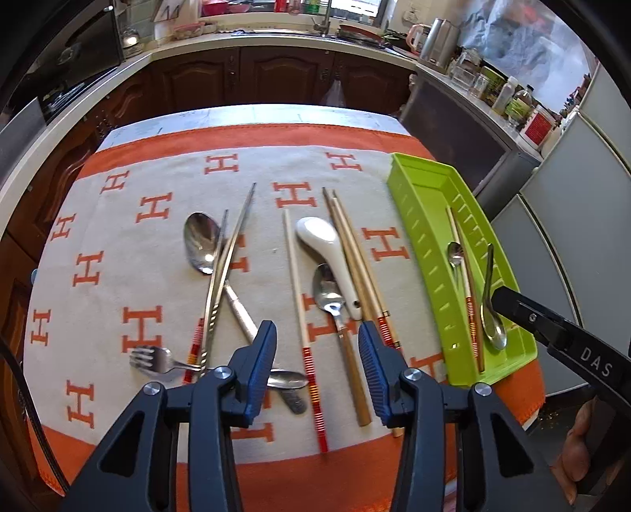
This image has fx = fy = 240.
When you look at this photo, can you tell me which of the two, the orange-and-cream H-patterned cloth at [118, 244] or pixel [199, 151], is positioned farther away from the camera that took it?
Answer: pixel [199, 151]
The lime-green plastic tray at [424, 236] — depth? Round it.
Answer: 25 cm
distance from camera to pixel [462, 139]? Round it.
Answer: 64 cm
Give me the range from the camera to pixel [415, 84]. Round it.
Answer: 78 cm
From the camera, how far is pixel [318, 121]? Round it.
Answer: 41 cm
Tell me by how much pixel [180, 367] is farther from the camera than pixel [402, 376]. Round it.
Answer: 9 cm
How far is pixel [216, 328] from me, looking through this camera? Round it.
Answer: 20 cm
